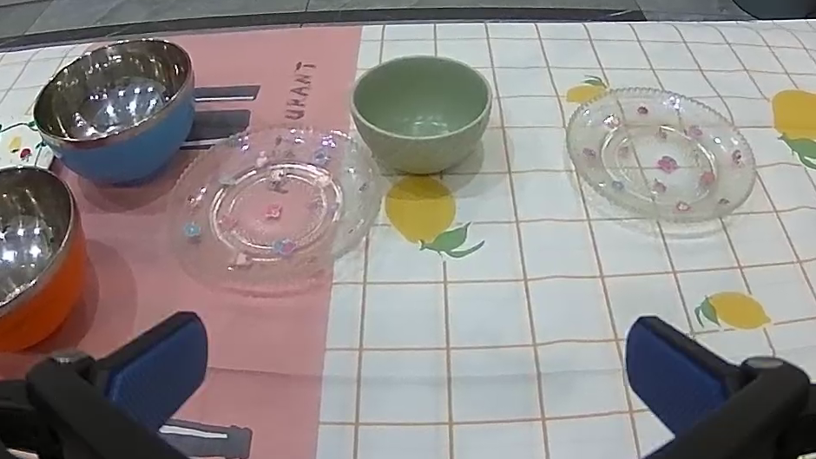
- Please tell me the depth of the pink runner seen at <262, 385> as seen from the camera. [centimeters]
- Maybe 35.3 centimeters.
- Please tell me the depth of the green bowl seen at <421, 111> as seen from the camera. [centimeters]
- Maybe 50.1 centimeters.
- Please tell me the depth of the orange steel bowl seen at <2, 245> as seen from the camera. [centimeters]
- Maybe 37.3 centimeters.
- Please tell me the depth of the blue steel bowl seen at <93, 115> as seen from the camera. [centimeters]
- Maybe 47.5 centimeters.
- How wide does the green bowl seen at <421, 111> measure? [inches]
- It measures about 3.9 inches.
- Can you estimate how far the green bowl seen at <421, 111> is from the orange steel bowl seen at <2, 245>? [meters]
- My estimate is 0.325 meters.
